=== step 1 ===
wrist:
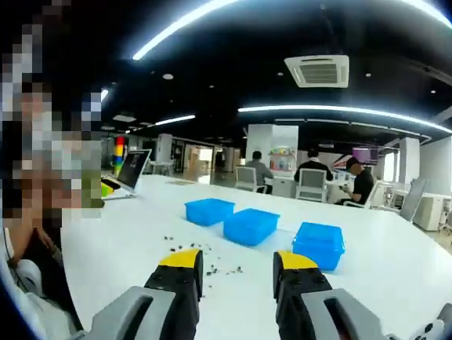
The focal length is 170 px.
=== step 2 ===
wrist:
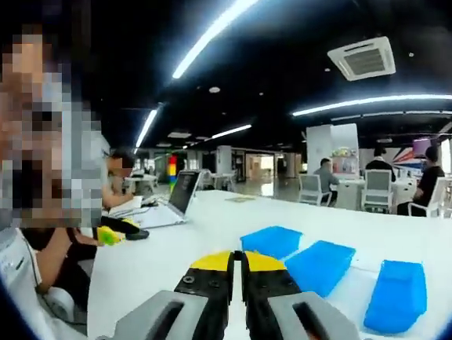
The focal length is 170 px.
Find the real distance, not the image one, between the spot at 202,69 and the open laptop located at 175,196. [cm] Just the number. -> 231
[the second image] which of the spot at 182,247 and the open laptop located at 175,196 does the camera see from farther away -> open laptop located at 175,196
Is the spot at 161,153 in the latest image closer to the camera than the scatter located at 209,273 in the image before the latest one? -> No.
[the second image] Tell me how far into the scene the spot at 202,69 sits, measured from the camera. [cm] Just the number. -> 238
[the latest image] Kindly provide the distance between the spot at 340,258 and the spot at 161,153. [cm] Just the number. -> 610
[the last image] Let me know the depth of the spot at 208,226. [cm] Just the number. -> 71
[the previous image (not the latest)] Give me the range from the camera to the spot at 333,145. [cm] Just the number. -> 436
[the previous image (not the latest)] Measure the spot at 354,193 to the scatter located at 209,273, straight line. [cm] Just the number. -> 223
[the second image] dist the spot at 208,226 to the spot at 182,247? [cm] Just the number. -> 23
